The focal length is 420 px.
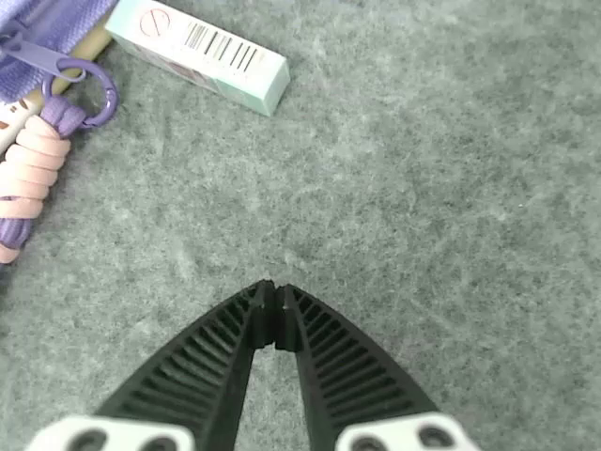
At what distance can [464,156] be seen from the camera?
0.135m

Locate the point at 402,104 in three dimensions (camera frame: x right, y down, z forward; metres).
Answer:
(0.030, -0.040, 0.139)

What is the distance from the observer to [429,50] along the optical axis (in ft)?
0.459

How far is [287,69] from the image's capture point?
5.47 inches

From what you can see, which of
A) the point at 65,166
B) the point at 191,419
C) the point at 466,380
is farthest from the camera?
the point at 65,166

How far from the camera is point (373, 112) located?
0.459 ft

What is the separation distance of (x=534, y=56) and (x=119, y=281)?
155 mm

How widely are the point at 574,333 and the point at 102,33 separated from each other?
7.13 inches

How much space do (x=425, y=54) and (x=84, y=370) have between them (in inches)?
6.05

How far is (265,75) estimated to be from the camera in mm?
132

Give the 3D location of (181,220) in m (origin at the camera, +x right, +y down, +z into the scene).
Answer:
(-0.043, -0.002, 0.144)

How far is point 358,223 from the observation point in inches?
5.38

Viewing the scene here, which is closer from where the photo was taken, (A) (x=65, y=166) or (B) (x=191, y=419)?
(B) (x=191, y=419)

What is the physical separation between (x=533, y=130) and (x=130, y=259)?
0.452 feet

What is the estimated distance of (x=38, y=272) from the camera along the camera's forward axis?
0.147 metres

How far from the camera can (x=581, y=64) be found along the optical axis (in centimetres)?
13.4

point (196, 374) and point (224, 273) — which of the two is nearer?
point (196, 374)

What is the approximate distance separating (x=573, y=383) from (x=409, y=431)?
7.8 centimetres

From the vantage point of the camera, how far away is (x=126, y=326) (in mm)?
142

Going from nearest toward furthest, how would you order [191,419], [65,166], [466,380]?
[191,419] < [466,380] < [65,166]

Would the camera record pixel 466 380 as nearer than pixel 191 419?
No

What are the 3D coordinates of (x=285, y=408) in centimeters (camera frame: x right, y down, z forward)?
(-0.8, 5.8, 13.5)
